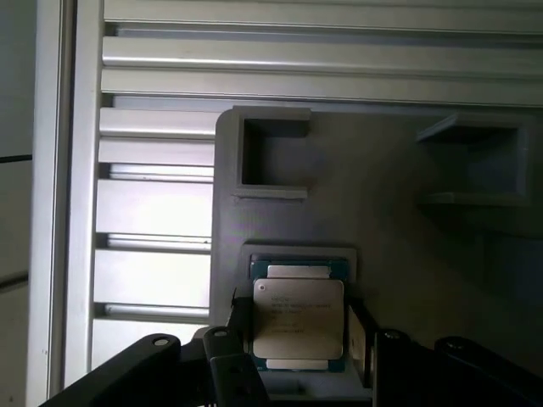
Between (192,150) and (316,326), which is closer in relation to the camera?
(316,326)

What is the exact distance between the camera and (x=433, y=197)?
156 millimetres

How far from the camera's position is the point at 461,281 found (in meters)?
0.178

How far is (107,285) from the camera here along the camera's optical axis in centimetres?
18.9

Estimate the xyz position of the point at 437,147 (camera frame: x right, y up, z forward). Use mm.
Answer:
(87, 32, 176)

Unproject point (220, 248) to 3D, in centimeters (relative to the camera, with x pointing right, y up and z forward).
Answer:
(-2.8, -2.2, 17.8)

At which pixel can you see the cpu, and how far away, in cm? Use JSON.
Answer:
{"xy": [297, 315], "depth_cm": 15.5}

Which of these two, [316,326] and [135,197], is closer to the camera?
[316,326]

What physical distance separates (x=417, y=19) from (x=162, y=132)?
0.508ft

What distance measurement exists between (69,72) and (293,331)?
7.37 inches

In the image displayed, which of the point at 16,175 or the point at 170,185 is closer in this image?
the point at 170,185

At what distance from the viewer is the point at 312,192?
17.8 centimetres

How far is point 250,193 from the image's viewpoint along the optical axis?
0.142 meters

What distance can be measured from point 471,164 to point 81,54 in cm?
22.0

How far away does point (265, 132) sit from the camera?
16.8cm

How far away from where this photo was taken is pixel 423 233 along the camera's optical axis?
6.98 inches

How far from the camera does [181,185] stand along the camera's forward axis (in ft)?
0.614

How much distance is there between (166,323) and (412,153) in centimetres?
16.4
